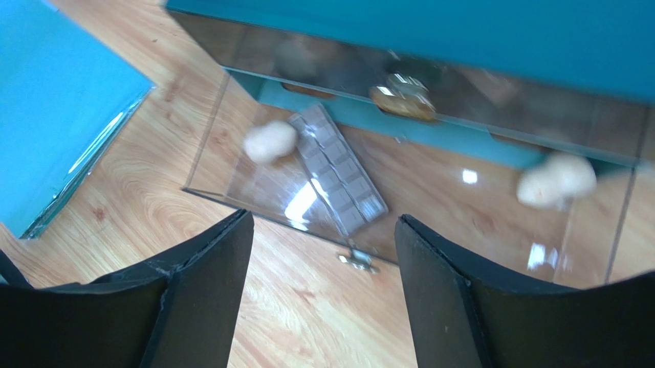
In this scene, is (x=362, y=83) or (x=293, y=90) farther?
(x=293, y=90)

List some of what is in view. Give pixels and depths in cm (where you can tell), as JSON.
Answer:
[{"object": "flat palette", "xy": [338, 173], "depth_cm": 31.7}, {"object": "teal lid", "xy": [430, 31], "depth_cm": 17.7}, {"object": "clear case", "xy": [254, 209]}]

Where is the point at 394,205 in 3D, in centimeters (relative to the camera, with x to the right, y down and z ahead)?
(7.0, 2.2, 32.1)

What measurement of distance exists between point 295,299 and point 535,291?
0.28 metres

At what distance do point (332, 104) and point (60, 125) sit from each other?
1.124 ft

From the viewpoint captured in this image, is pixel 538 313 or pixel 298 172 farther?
pixel 298 172

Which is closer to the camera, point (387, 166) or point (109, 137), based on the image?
point (387, 166)

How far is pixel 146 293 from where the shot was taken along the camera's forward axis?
2.55 inches

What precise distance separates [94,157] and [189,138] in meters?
0.12

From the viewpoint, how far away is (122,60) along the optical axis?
1.359ft

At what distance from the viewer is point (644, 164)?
20.9 centimetres

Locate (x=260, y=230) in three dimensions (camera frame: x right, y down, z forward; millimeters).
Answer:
(-65, 49, 344)

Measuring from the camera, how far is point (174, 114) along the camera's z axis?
388mm

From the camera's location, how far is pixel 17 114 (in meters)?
0.42

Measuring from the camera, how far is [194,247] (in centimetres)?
10.0

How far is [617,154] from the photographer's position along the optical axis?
0.21 m

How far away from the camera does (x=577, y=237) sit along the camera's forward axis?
0.29 meters

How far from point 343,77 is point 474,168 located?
16.6 cm
